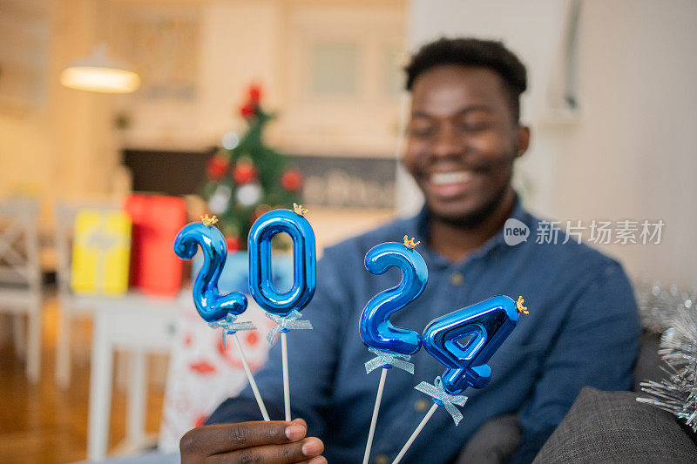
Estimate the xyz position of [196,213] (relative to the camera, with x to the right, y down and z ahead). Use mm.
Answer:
(-918, -110, 3402)

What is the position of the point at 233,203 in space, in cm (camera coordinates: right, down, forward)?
(-35, -9, 172)

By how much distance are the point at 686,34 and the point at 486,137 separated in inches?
7.5

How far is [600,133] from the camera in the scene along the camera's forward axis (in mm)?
620

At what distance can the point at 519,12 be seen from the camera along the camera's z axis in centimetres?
67

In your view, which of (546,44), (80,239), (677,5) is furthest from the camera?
(80,239)

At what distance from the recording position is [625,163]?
1.90 feet

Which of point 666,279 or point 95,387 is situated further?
point 95,387

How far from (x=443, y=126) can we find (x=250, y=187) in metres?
1.20

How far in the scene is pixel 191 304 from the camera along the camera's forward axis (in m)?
1.17

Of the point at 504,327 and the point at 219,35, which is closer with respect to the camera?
the point at 504,327

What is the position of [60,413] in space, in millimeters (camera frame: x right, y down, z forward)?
(-1123, 707, 2199)

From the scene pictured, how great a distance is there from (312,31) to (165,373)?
129 inches

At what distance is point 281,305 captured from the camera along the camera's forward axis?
1.32ft

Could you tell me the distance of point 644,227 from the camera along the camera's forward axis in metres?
0.47

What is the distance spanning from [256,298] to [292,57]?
469 cm

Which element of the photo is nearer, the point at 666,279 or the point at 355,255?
the point at 666,279

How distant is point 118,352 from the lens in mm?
2867

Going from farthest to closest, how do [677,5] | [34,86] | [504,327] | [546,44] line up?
[34,86] → [546,44] → [677,5] → [504,327]

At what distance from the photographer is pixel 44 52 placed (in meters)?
4.46

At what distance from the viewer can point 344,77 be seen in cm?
486

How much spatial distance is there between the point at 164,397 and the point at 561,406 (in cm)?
227

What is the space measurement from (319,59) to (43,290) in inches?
117
